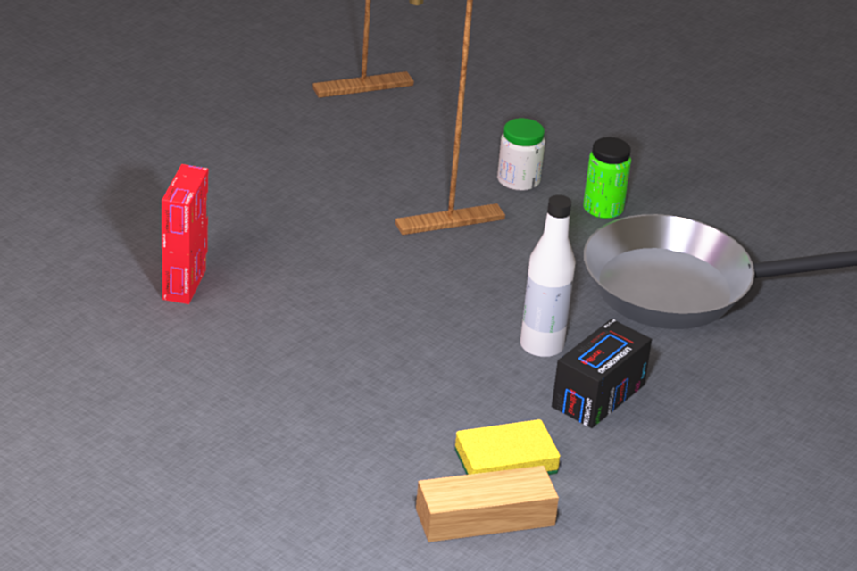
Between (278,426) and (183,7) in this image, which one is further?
(183,7)

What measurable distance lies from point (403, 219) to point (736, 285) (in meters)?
0.488

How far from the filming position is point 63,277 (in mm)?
2907

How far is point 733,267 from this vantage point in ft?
9.846

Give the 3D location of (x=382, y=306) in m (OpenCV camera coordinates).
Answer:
(-0.063, 0.029, 2.904)

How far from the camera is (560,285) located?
2771 mm

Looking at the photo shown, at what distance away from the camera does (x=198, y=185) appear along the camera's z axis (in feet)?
9.248

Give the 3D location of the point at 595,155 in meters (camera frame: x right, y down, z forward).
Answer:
(0.243, -0.189, 3.065)

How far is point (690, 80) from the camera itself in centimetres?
346.7

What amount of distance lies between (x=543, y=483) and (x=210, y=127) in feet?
3.181

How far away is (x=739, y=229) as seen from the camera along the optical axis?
3.119 metres

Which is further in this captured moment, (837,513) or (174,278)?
(174,278)

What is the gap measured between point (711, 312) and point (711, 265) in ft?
0.545

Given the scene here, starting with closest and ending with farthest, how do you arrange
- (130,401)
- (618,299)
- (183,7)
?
(130,401) < (618,299) < (183,7)

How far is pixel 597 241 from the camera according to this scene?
3.007 meters

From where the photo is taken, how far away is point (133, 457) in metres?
2.615

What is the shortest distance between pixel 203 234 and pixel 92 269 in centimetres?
16.9
